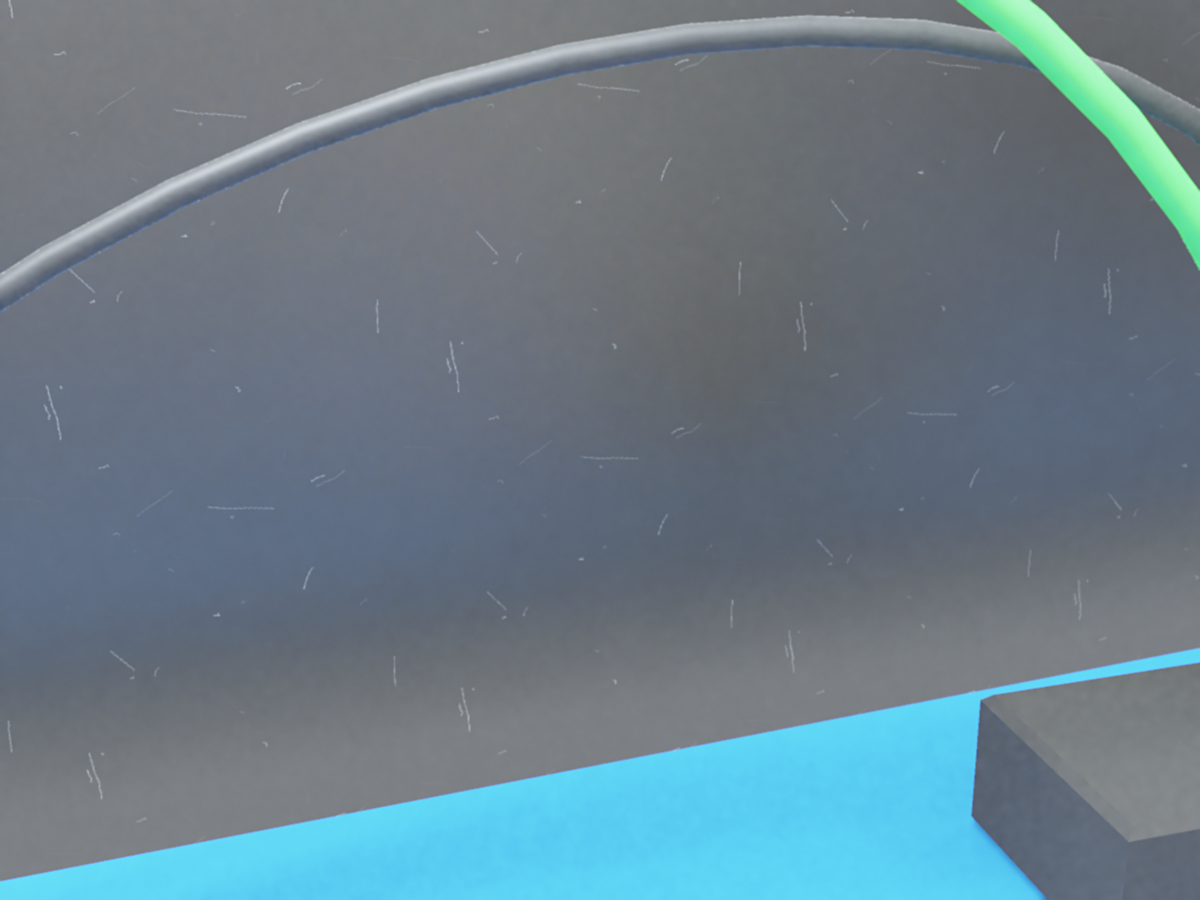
Q1. Is the point at (298, 616) out past 82 cm from the camera? True or false?
A1. false

Q2. Is the point at (1027, 747) out past 20 cm from the camera? True or false?
A2. true

Q3. Is the point at (1144, 664) out past 60 cm from the camera? True or false?
A3. false

Q4. Is the point at (1163, 783) out past 50 cm from the camera? True or false?
A4. false

Q5. Is the point at (522, 425) out past 30 cm from the camera? True or false?
A5. true

Q6. Is the point at (986, 723) out past 68 cm from the camera? True or false?
A6. false

Q7. Estimate the camera's range to the point at (1113, 774). [cm] Reply in plain English.
A7. The depth of the point at (1113, 774) is 35.9 cm.

